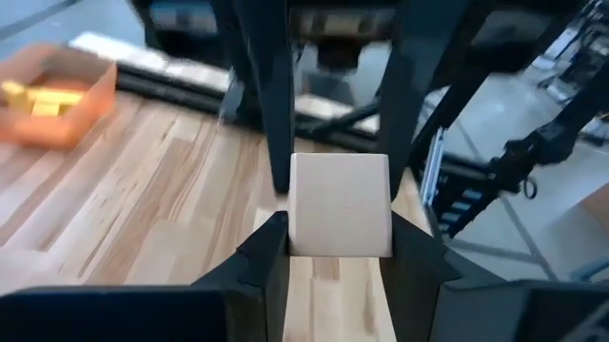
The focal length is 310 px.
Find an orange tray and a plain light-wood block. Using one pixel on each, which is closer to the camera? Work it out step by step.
Orange tray: pixel (49, 66), depth ~ 52.8 cm
Plain light-wood block: pixel (339, 207), depth ~ 9.1 cm
Depths: 9.1 < 52.8
Answer: plain light-wood block
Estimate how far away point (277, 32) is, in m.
0.119
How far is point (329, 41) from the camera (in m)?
0.144
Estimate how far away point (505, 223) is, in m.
2.154
